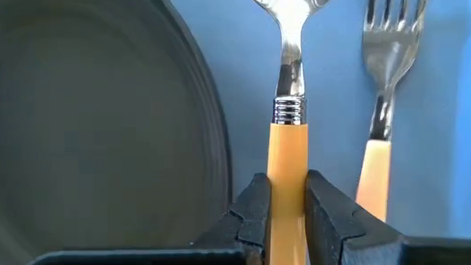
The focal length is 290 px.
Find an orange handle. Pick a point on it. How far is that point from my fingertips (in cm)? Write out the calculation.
Where the fingertips would meet: at (284, 184), depth ≈ 10.9 cm
Orange handle: at (372, 196), depth ≈ 14.7 cm
Ahead = object depth - fingertip depth = 14.7 - 10.9 = 3.8 cm
Right of the fingertips ≈ 4.8 cm
Down from the fingertips ≈ 1.3 cm
Total distance = √(ahead² + right² + down²) = √(3.8² + 4.8² + 1.3²) = 6.3 cm
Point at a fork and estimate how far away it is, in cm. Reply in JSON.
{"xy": [392, 30], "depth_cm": 13.8}
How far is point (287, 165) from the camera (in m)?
0.100
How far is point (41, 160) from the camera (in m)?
0.217
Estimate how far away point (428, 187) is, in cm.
14.6
